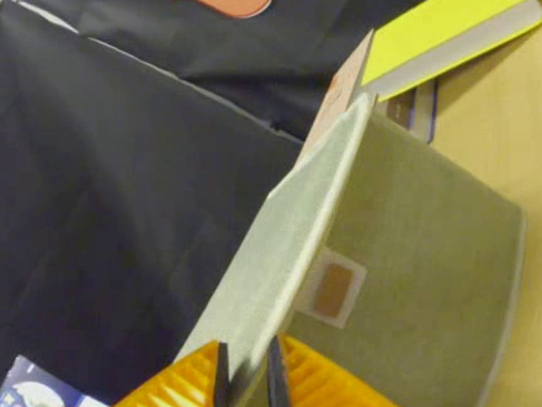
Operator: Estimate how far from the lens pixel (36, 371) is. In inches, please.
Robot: 34.2 inches.
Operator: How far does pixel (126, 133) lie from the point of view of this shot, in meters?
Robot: 1.069 meters.
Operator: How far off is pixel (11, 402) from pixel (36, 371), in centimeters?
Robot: 15.4 centimeters.
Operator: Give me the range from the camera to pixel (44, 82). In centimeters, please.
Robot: 104.6 centimeters.
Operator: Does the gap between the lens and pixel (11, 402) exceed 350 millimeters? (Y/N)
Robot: Y.
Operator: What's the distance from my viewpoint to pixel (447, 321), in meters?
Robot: 0.208 meters.
